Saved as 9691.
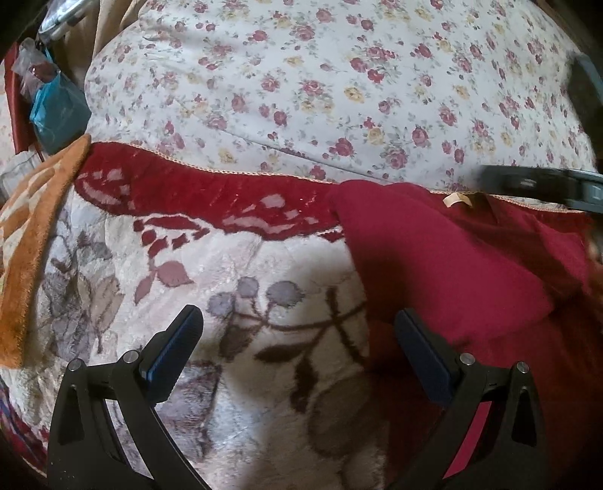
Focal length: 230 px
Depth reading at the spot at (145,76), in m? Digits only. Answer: 0.276
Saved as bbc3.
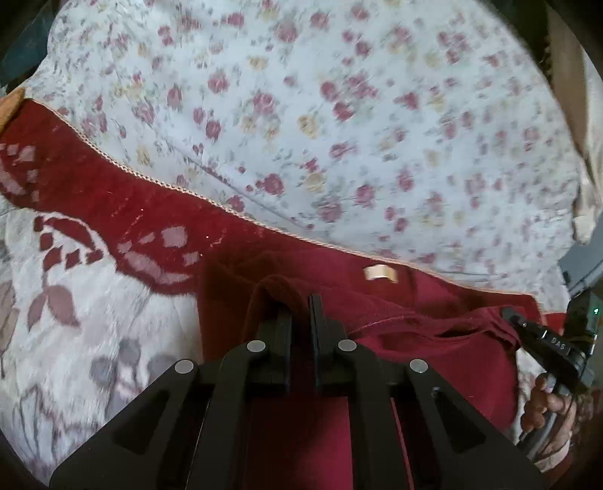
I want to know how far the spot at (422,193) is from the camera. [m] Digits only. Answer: 0.271
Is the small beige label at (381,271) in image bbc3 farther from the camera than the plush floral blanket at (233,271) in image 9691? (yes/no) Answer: Yes
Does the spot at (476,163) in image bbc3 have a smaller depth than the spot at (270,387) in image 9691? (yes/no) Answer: No
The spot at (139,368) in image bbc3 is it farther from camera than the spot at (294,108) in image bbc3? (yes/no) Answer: No
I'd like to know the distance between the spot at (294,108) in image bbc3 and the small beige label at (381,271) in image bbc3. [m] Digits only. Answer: 0.217
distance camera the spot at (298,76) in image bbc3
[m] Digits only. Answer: 0.215
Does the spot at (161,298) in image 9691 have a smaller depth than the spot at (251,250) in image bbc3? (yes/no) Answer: Yes
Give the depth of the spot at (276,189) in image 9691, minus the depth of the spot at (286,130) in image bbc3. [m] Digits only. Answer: 0.056
